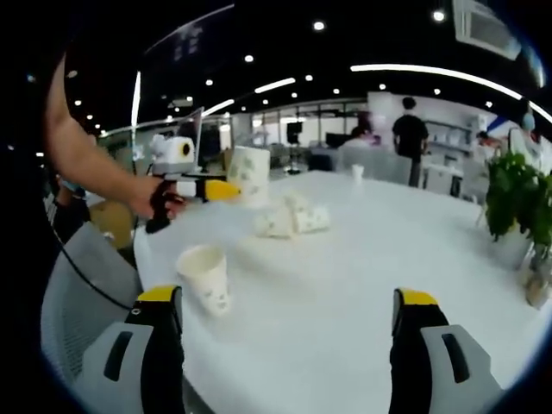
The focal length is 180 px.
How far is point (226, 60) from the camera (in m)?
2.652
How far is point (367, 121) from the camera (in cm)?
259.5
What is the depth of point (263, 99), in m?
5.167
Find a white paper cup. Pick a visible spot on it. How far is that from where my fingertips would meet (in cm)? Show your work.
Where the fingertips would meet: at (301, 283), depth ≈ 12.8 cm
White paper cup: at (309, 220), depth ≈ 45.0 cm
Ahead = object depth − fingertip depth = 45.0 − 12.8 = 32.2 cm
Right of the fingertips ≈ 4.6 cm
Down from the fingertips ≈ -2.7 cm
Straight-line distance = √(ahead² + right² + down²) = √(32.2² + 4.6² + (-2.7)²) = 32.6 cm
